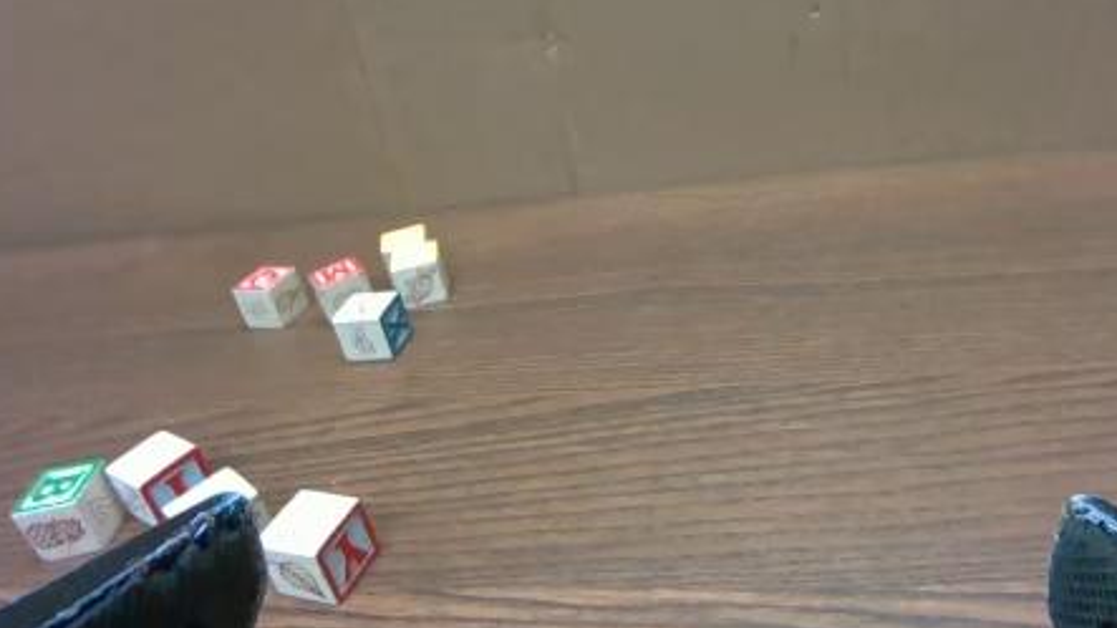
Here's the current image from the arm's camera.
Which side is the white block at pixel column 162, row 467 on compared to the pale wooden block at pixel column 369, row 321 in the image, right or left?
Left
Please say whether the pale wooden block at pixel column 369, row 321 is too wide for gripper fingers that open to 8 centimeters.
Nope
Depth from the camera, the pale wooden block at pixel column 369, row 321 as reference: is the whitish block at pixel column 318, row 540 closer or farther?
Closer
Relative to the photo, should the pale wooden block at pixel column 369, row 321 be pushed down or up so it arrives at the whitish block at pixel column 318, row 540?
Down
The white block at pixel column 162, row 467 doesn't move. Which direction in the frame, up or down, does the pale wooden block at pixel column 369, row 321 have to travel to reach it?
Down
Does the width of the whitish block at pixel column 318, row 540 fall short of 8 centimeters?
Yep
